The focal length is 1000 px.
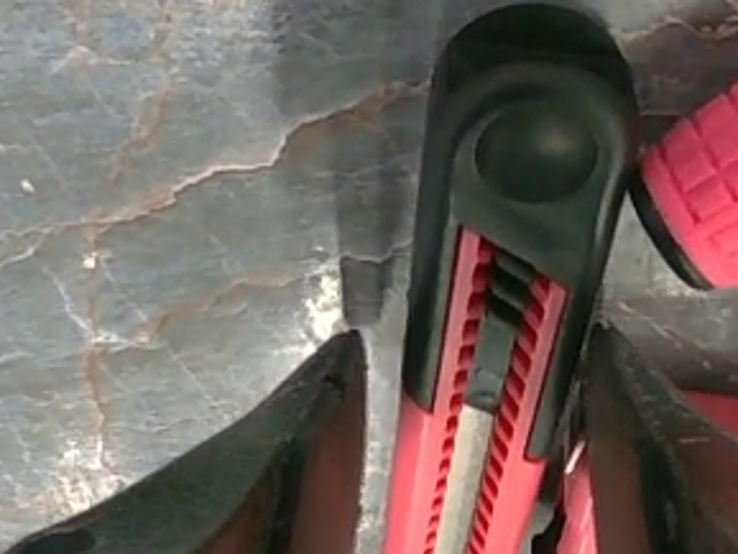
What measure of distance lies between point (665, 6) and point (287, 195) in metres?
0.056

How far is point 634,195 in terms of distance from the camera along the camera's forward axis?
0.118 metres

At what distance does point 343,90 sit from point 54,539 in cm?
6.8

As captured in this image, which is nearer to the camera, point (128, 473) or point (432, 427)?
point (432, 427)

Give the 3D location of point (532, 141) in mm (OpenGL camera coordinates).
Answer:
(19, 15, -112)

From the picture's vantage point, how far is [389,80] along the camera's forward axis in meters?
0.127

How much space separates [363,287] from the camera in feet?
0.492

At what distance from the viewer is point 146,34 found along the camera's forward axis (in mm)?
125

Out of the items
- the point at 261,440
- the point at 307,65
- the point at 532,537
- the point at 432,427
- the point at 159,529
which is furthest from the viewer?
the point at 532,537

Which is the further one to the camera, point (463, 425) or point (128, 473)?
point (128, 473)

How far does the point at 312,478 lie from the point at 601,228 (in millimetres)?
45

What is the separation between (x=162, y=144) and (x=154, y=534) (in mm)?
68

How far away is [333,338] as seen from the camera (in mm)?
147

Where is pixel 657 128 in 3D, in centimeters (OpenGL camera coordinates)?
(3.8, 1.9, -12.8)

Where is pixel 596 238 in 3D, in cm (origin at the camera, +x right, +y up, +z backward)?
(2.8, 0.5, -11.9)

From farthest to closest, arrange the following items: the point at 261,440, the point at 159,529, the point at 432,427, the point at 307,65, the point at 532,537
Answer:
the point at 532,537 → the point at 432,427 → the point at 307,65 → the point at 261,440 → the point at 159,529

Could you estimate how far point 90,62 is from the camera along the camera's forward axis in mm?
128

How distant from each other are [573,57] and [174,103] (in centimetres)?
5.2

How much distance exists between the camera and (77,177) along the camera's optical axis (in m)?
0.141

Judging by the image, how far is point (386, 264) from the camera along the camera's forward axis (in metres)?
0.147

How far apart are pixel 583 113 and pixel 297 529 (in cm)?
5.3

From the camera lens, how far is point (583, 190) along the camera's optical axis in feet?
0.376

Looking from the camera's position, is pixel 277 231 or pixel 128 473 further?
pixel 128 473
